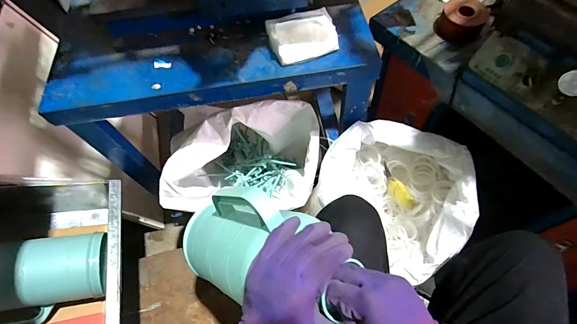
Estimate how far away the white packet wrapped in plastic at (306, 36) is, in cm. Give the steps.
Edges: (270, 45), (335, 28)
Physical size ≈ 13.0 cm
Size in pixels = √((335 − 270)² + (45 − 28)²) = 67 px
Focal length ≈ 300 px
Depth = focal length × physical size ÷ size in pixels = 300 × 13.0 ÷ 67 = 58.2 cm
